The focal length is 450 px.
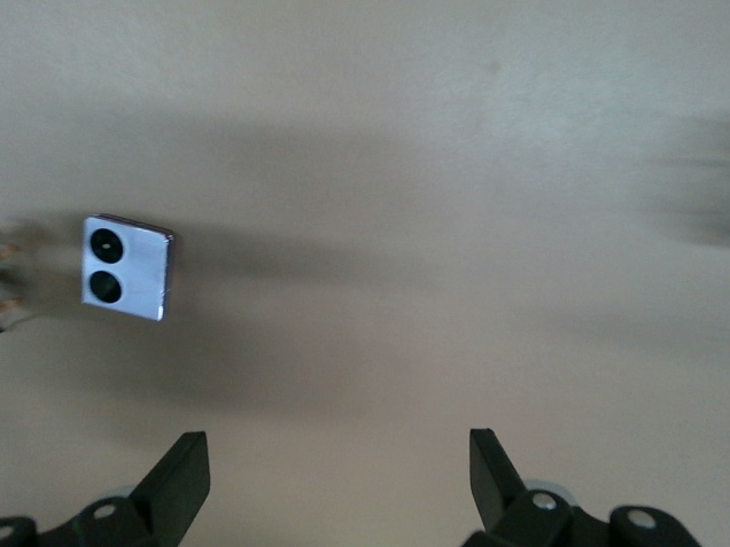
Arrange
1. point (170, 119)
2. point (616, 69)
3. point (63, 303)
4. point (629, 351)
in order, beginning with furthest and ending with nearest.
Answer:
point (63, 303) > point (629, 351) > point (170, 119) > point (616, 69)

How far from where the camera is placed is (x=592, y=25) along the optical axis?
0.321m

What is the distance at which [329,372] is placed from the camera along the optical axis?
433 millimetres

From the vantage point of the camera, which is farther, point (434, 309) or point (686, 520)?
point (686, 520)

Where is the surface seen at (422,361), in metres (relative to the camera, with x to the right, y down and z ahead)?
(0.055, 0.084, 0.420)

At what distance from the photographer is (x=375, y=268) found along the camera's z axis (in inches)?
15.53

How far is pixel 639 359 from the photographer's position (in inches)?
15.83

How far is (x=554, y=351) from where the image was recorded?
40.6cm

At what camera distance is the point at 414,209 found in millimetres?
375

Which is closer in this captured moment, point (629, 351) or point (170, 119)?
point (170, 119)

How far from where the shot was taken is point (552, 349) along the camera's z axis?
406 mm

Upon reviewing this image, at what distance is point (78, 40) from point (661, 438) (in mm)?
628

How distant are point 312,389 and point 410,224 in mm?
191

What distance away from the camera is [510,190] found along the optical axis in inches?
14.31

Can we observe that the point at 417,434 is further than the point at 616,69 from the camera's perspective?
Yes

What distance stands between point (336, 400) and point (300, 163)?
0.760 feet

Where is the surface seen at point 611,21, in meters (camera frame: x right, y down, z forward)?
(0.179, -0.183, 0.319)

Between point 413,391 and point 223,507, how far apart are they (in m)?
0.267

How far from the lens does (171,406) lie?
0.461 metres

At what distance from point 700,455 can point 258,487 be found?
0.455 meters

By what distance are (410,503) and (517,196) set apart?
1.123ft

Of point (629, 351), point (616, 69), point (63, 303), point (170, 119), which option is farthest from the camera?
point (63, 303)

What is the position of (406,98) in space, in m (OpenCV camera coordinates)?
(0.033, -0.138, 0.347)
